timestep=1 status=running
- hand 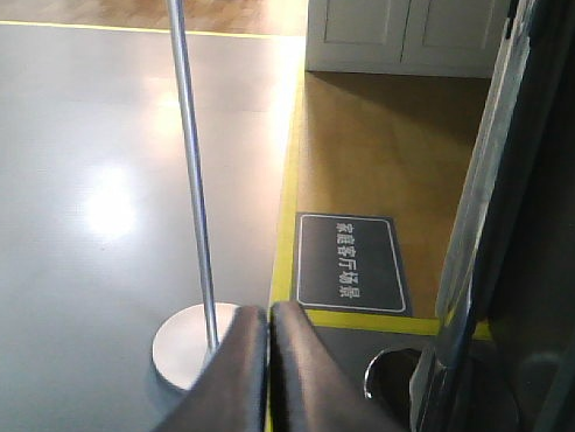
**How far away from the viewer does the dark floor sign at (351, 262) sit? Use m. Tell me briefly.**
Around 1.59 m.

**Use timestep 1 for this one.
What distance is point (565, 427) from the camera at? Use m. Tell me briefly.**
About 0.40 m from the camera.

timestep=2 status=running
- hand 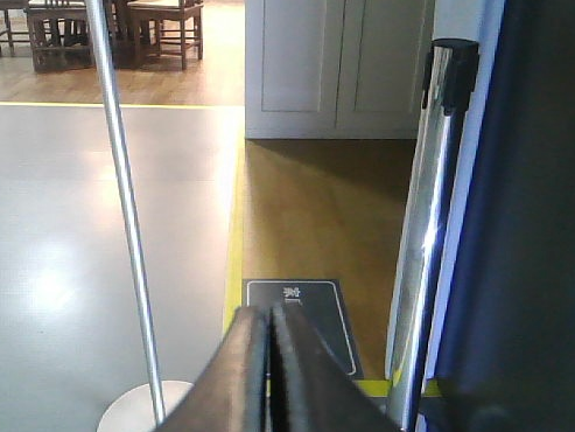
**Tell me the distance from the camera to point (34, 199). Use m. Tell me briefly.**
Roughly 2.25 m.

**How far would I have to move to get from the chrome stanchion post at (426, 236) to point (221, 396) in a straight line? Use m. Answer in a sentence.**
My estimate is 0.91 m.

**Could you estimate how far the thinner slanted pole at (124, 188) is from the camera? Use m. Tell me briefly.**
Close to 0.95 m.

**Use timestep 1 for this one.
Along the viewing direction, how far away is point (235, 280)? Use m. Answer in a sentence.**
The camera is 1.51 m from point (235, 280).

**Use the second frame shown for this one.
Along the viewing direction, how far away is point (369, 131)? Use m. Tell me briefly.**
Estimated at 2.93 m.

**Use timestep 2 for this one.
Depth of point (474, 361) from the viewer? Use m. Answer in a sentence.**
The depth is 1.16 m.

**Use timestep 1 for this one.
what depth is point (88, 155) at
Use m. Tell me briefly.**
Roughly 2.05 m.

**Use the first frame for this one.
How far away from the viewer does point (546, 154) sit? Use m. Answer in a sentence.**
Point (546, 154) sits about 1.08 m away.

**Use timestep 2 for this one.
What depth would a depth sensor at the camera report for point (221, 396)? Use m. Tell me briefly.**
0.08 m, roughly.

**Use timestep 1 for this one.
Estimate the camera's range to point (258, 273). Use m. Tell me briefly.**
Somewhere near 1.54 m.

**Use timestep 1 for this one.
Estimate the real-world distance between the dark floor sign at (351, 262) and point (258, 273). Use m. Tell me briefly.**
Around 0.26 m.

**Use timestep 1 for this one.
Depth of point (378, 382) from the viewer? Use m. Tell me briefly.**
1.22 m.

